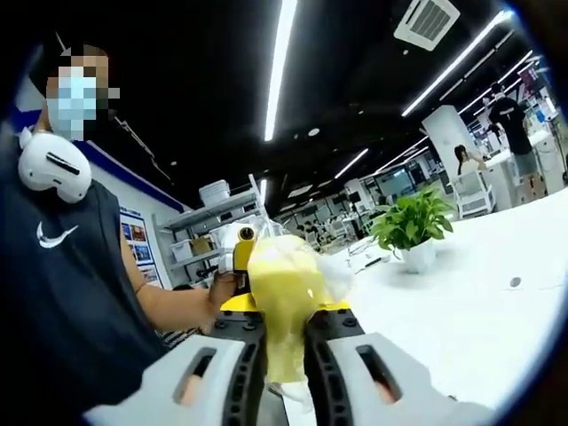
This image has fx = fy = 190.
Q1. Does the camera see point (x=153, y=236) from a shorter distance than point (x=331, y=95)?
A1. yes

Q2. Does the camera see point (x=176, y=248) from a shorter distance than point (x=417, y=311)?
A2. no

Q3. Does the camera see point (x=406, y=95) from a shorter distance than point (x=414, y=82)?
A3. no

